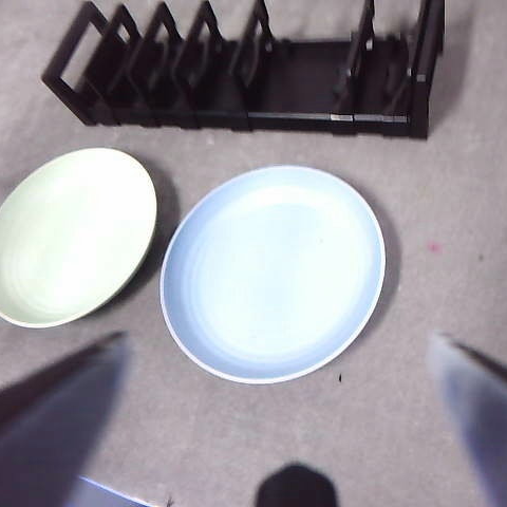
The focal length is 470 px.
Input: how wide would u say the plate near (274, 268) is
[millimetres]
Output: 199 millimetres
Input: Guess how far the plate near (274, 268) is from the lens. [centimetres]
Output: 43.4 centimetres
